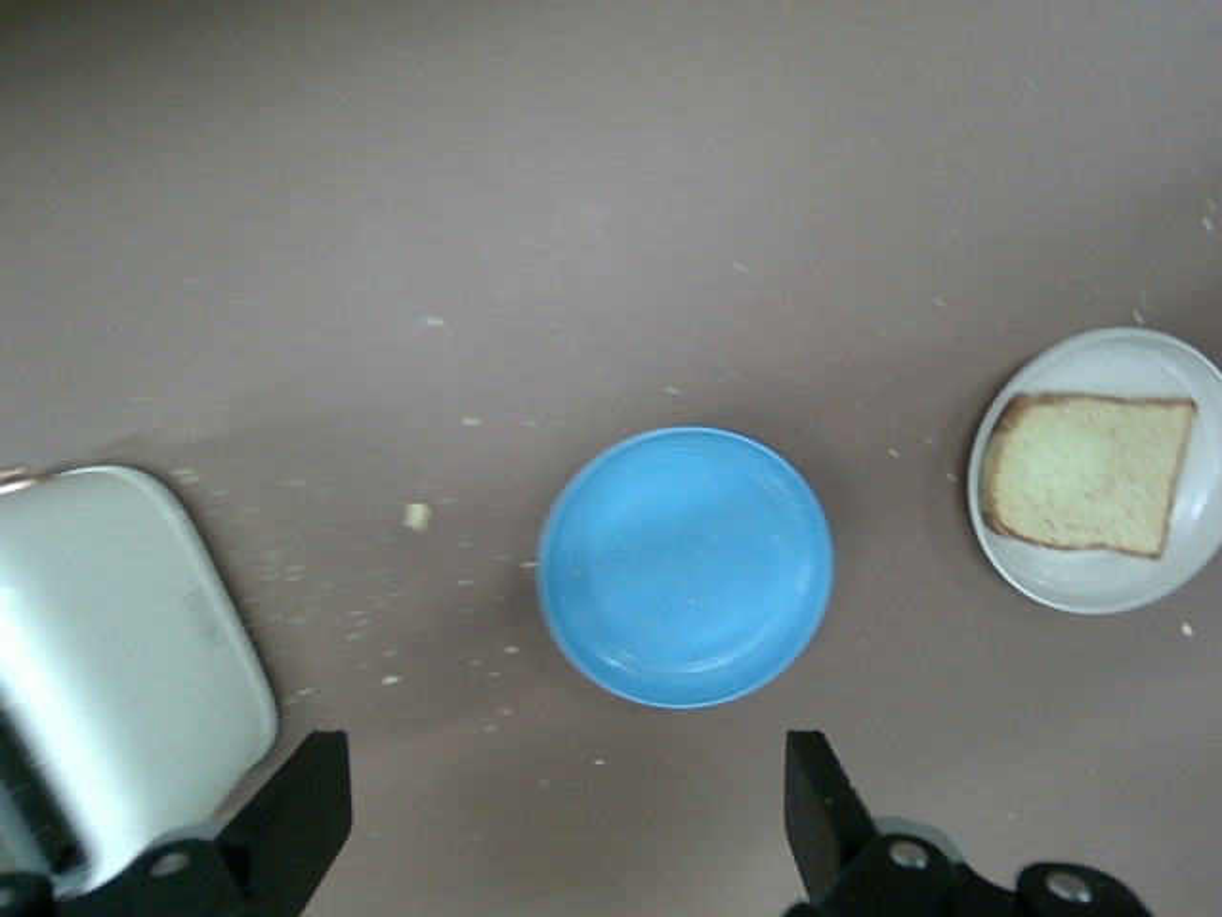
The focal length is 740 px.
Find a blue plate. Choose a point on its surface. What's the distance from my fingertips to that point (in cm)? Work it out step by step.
Where the fingertips would meet: at (570, 746), depth ≈ 16.4 cm
Blue plate: at (684, 553), depth ≈ 51.7 cm
Forward = object depth − fingertip depth = 51.7 − 16.4 = 35.3 cm
Right of the fingertips ≈ 5.7 cm
Down from the fingertips ≈ -0.2 cm
Distance = √(forward² + right² + down²) = √(35.3² + 5.7² + (-0.2)²) = 35.8 cm
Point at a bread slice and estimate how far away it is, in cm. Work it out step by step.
Position in the image: (1079, 476)
Edges: (1077, 549), (1093, 397)
Apparent span = √((1093 − 1077)² + (549 − 397)²) = 153 px
Physical span ≈ 10.7 cm
Distance from the camera = focal length × physical span / apparent span = 740 × 10.7 / 153 = 51.8 cm
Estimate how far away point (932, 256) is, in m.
0.496
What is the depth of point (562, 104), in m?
0.467
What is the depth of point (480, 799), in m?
0.547
